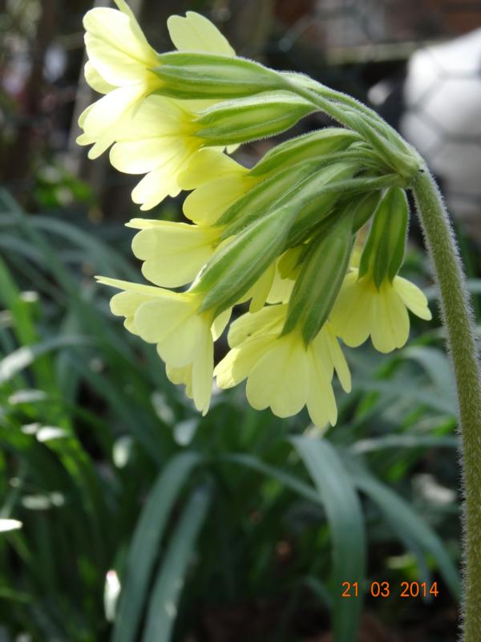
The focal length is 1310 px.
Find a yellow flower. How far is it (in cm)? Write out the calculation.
Location: (283, 366)
Edge pixels: (228, 337), (347, 390)
Size in the image = sqrt((347 - 228)^2 + (390 - 337)^2) = 130 px
Actual size ≈ 1.9 cm
Distance from the camera = focal length * actual size / size in the image = 1310 * 1.9 / 130 = 19.1 cm
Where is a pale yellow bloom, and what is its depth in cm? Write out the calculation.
Location: (172, 331)
Edge pixels: (103, 277), (211, 394)
Size in the image = sqrt((211 - 103)^2 + (394 - 277)^2) = 159 px
Actual size ≈ 2.2 cm
Distance from the camera = focal length * actual size / size in the image = 1310 * 2.2 / 159 = 18.1 cm
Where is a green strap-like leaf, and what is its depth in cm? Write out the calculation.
Location: (406, 522)
Edge pixels: (350, 461), (459, 590)
Size in the image = sqrt((459 - 350)^2 + (590 - 461)^2) = 169 px
Actual size ≈ 3.9 cm
Distance from the camera = focal length * actual size / size in the image = 1310 * 3.9 / 169 = 30.2 cm
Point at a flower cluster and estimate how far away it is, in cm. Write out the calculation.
Location: (245, 218)
Edge pixels: (117, 0), (348, 388)
Size in the image = sqrt((348 - 117)^2 + (388 - 0)^2) = 452 px
Actual size ≈ 6.6 cm
Distance from the camera = focal length * actual size / size in the image = 1310 * 6.6 / 452 = 19.1 cm
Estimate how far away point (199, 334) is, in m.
0.185
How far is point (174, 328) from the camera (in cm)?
18.4
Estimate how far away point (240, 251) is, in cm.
18.3
